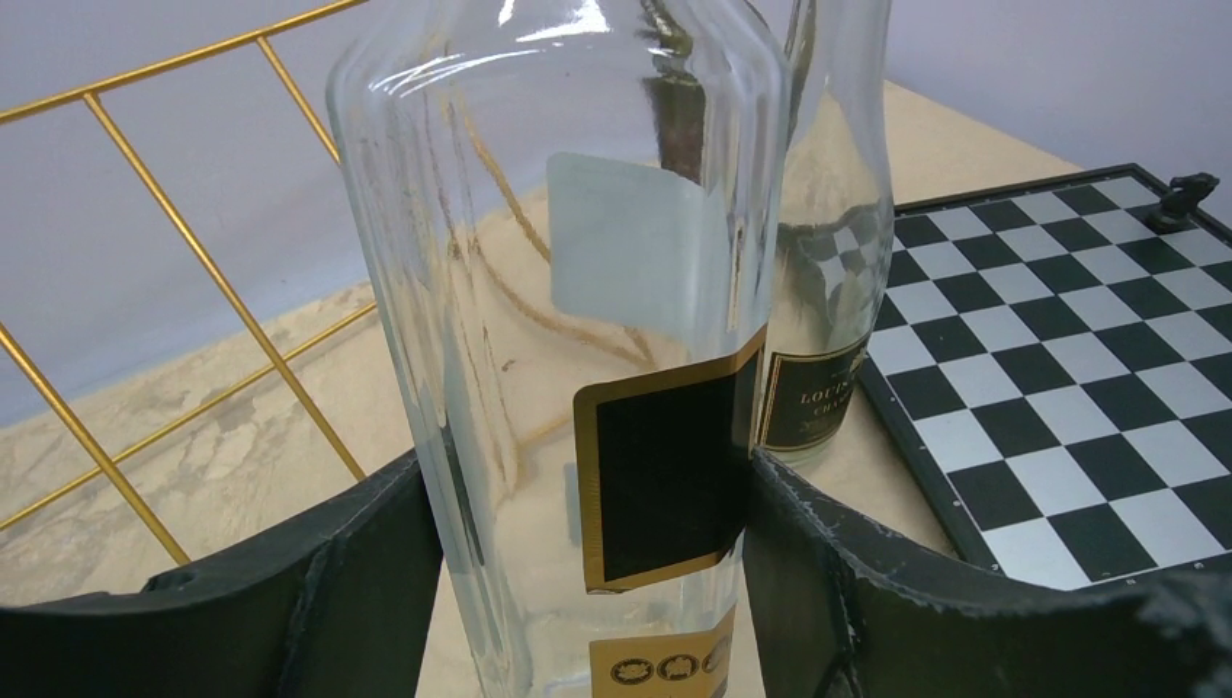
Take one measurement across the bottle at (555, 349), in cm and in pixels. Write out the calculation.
Real span ≈ 6.1 cm
Opposite edges: (391, 349), (762, 349)
Span in the image = 762 − 391 = 371 px
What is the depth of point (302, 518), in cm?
9.8
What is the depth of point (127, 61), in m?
0.38
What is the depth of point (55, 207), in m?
0.41
